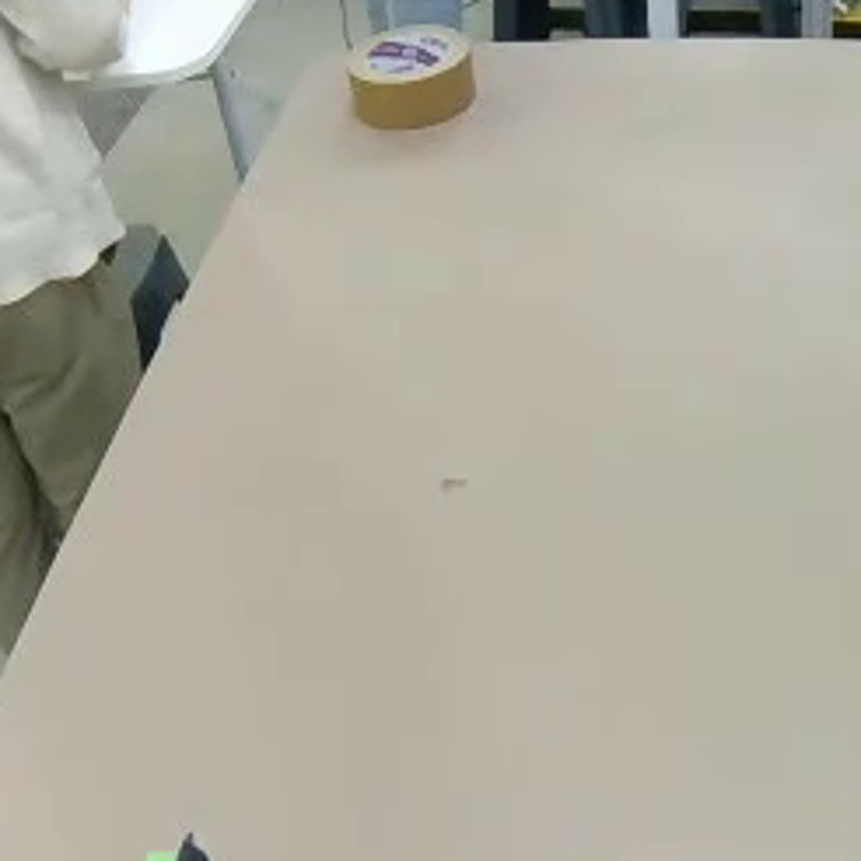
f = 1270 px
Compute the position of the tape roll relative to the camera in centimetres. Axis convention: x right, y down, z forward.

-2.7, -33.7, 105.4

